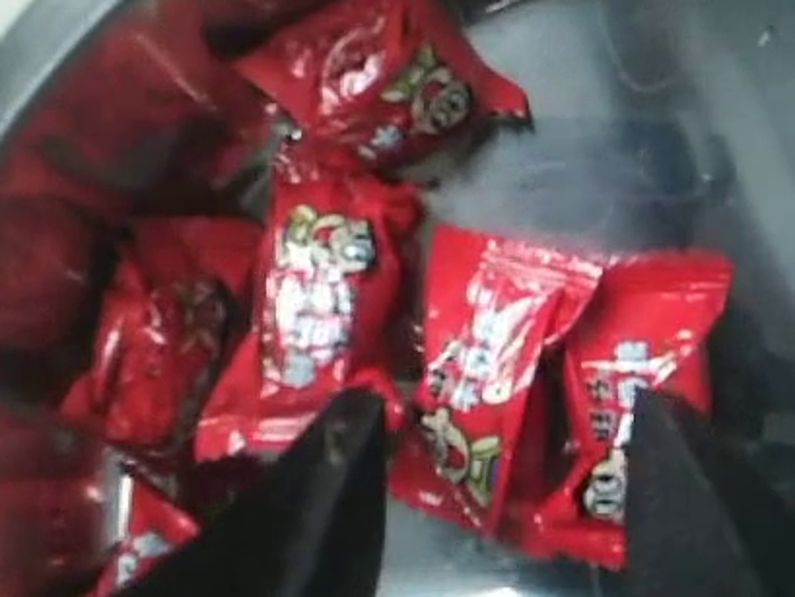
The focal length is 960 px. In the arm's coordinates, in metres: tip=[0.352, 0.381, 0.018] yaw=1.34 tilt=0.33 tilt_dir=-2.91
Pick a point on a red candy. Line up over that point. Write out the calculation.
Red candy: pixel (374, 72)
Spot straight below the gripper: (515, 447)
Gap right in the image ≈ -0.022 m
Gap up in the image ≈ 0.049 m
Image right, in the arm's axes = (cos(yaw), sin(yaw)) = (cos(1.34), sin(1.34)) = (0.229, 0.973)
Image up, in the arm's axes = (-sin(yaw), cos(yaw)) = (-0.973, 0.229)
Move = gap right · image right + gap up · image up = -0.022 · (0.229, 0.973) + 0.049 · (-0.973, 0.229) = (-0.053, -0.010) m
New position = tip + move = (0.352, 0.381) + (-0.053, -0.010) = (0.299, 0.371) m
Distance to move = √((-0.053)² + (-0.010)²) = 0.054 m
Lined up before the move (within 0.02 m)? 0.054 ≥ 0.02, so no
